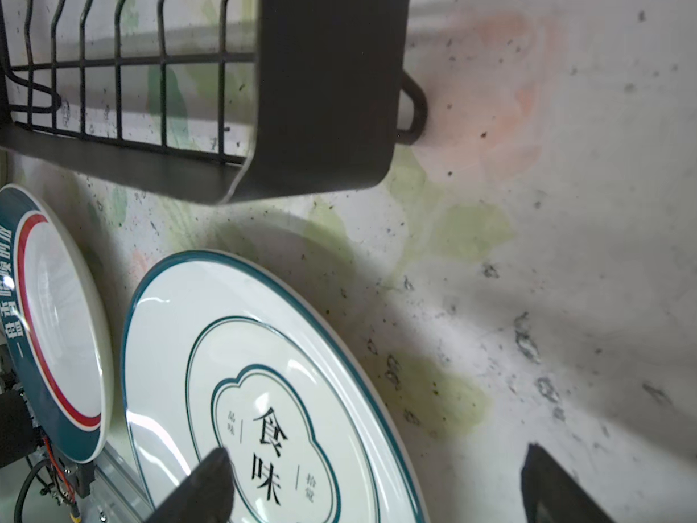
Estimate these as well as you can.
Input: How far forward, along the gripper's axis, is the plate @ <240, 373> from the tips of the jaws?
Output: 8.1 centimetres.
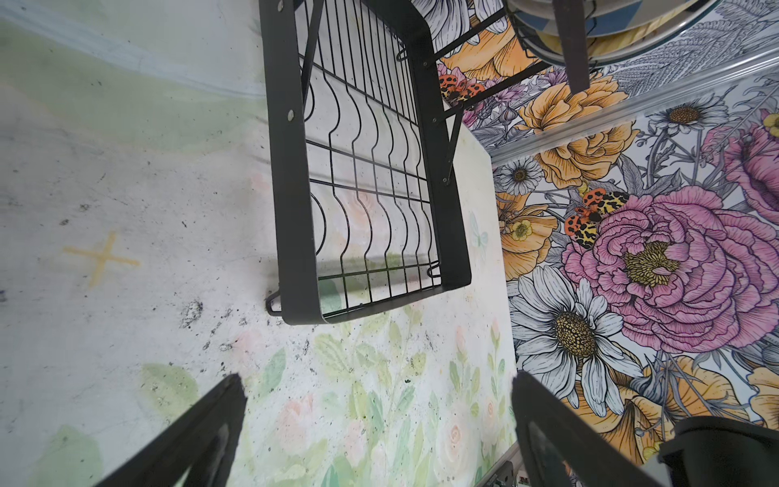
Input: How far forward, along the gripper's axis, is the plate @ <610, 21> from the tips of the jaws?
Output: 21.9 centimetres.
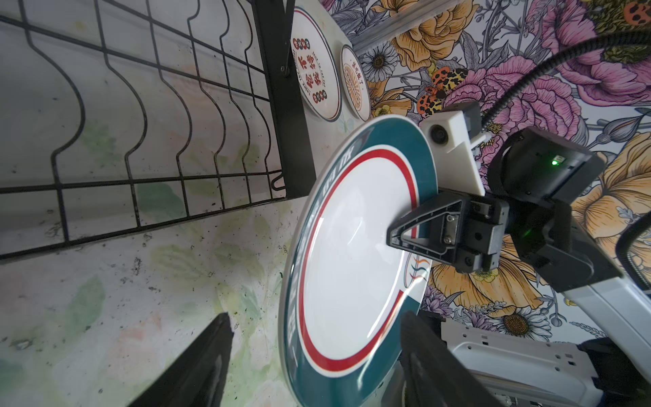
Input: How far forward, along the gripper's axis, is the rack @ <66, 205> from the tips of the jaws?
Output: 7.2 centimetres.
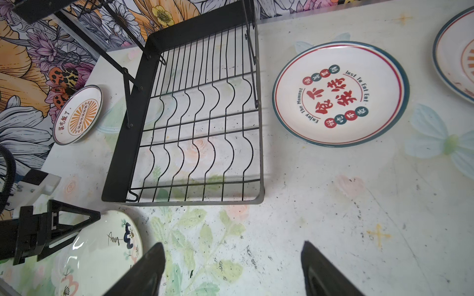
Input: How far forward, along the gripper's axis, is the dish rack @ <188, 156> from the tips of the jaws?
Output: 25.1 centimetres.
